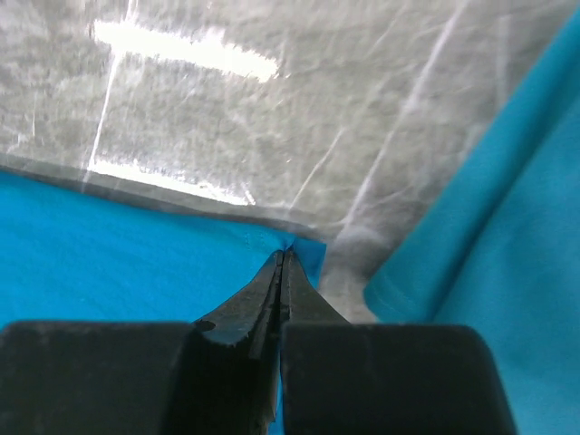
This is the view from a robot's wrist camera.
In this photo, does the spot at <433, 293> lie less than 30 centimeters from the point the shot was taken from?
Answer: Yes.
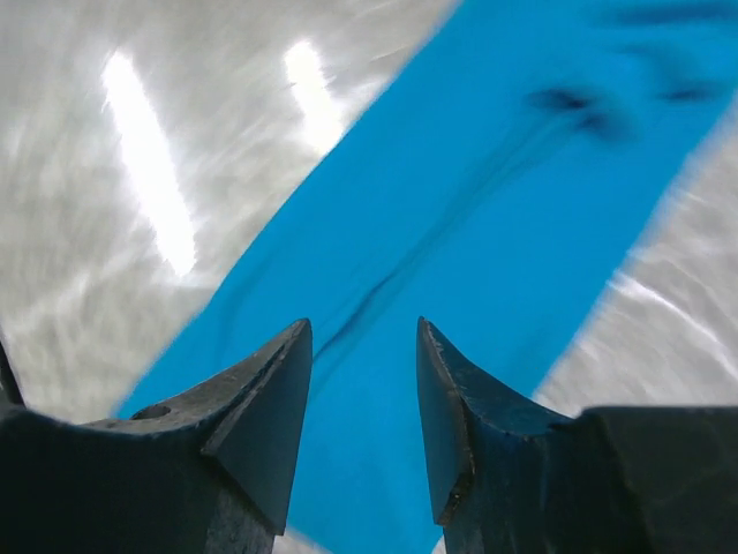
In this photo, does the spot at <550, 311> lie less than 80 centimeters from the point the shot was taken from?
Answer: Yes.
